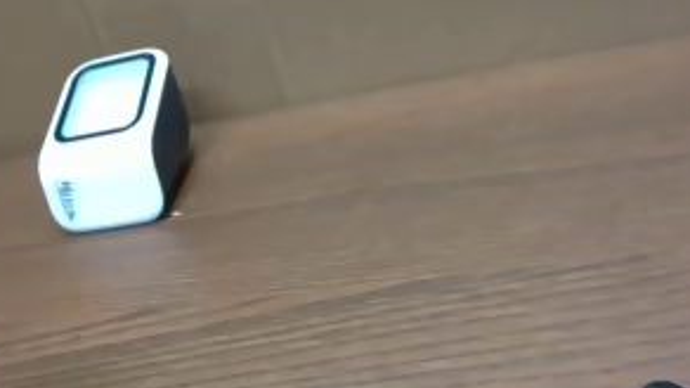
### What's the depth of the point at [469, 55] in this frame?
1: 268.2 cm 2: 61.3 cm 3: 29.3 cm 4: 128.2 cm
2

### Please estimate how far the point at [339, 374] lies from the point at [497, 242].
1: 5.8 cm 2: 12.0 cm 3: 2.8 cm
2

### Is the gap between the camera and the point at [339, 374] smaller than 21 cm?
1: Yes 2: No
2

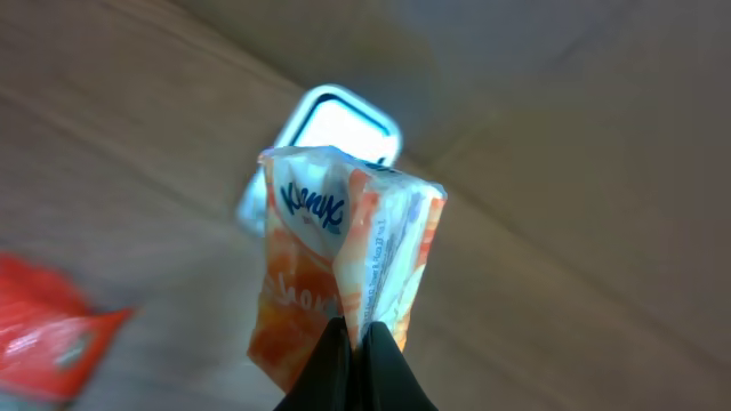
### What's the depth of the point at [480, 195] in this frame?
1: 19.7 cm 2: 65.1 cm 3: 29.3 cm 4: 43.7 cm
4

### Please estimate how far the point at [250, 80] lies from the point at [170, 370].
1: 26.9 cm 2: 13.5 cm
1

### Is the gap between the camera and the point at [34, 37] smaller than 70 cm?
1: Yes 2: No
1

